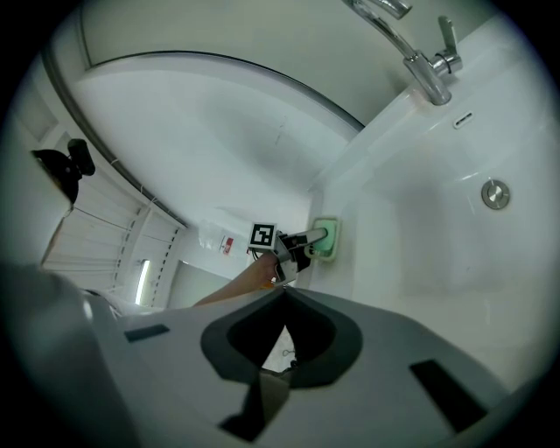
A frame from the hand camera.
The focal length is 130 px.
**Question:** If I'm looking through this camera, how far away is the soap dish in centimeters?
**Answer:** approx. 33.4 centimeters

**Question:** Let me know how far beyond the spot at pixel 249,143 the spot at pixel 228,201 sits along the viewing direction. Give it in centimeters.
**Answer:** approx. 57.8 centimeters

